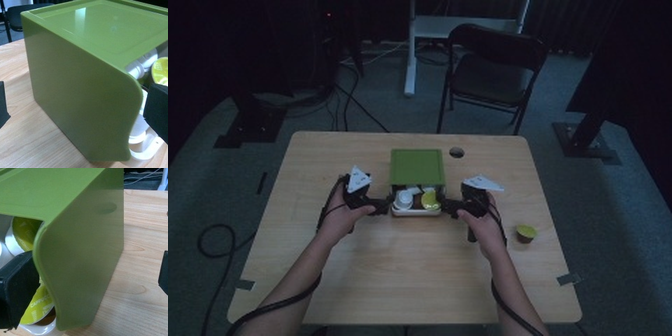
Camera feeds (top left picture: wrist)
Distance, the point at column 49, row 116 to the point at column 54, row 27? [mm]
Approximately 125 mm

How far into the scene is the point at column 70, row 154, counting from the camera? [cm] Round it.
Approximately 18 cm

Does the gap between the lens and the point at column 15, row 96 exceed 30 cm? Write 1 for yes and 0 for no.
0

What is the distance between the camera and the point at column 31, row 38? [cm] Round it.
Approximately 15 cm

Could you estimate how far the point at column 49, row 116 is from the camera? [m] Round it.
Approximately 0.20 m

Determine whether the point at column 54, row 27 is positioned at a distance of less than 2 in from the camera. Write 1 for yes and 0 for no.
0

